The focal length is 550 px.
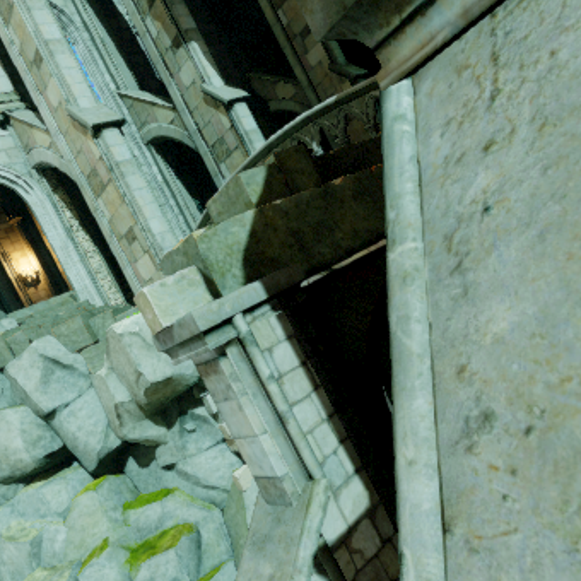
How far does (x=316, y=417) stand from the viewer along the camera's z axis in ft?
14.9

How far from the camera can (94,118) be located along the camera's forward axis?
14.6m

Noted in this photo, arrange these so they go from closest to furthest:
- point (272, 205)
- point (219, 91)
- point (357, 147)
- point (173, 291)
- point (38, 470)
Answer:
point (173, 291), point (272, 205), point (357, 147), point (38, 470), point (219, 91)

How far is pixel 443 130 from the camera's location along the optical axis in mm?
1033

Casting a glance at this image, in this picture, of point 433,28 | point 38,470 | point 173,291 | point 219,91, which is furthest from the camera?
point 219,91

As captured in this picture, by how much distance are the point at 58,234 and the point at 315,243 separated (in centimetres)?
1616

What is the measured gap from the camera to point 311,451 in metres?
4.40

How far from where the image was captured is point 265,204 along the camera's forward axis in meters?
5.04

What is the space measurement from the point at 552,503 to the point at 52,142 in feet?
61.2

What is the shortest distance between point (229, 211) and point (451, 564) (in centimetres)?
469

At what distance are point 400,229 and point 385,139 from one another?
222 mm

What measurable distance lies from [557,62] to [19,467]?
17.3 m

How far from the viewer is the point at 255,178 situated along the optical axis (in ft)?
16.6

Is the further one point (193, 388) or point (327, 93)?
point (327, 93)

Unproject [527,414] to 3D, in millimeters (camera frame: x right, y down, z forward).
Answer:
(352, 182, 776)

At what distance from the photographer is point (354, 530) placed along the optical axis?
4.46 meters

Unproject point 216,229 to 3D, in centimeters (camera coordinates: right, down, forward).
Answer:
(-59, -52, 468)

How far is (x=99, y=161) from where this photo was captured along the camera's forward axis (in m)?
15.1

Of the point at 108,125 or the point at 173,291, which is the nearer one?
the point at 173,291

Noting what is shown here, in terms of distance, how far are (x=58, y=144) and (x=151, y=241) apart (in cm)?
459

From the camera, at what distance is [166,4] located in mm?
17357

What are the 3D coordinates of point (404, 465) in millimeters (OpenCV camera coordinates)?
(201, 300, 935)

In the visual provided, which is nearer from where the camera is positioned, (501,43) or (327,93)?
(501,43)
